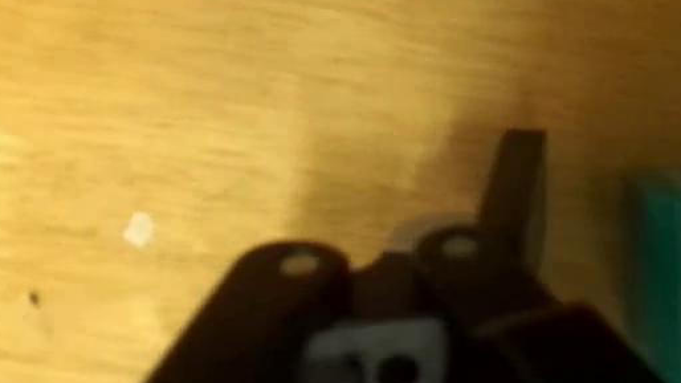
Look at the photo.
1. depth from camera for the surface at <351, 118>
Roughly 16.7cm.
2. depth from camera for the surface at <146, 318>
Roughly 17.8cm.
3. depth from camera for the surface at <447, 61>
Roughly 16.3cm.
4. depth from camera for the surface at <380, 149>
Roughly 16.7cm.
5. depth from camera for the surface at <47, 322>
Roughly 18.0cm.
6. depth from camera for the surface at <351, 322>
Roughly 11.6cm.
